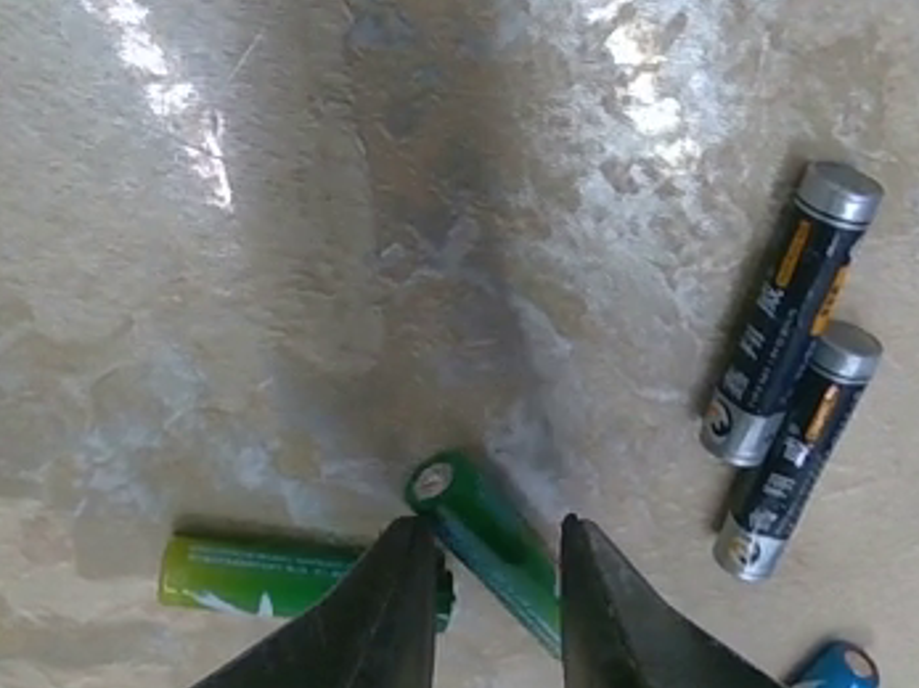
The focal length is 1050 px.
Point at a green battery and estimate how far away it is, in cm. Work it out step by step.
Pixel: (493, 541)
Edges: (476, 573), (527, 522)
Size in the image = sqrt((527 - 476)^2 + (573 - 522)^2) = 72 px
Real size ≈ 1.1 cm
Distance from the camera = focal length * real size / size in the image = 1050 * 1.1 / 72 = 16.0 cm
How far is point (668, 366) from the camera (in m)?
0.146
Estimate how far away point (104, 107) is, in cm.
11.6
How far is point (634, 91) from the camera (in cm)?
12.2
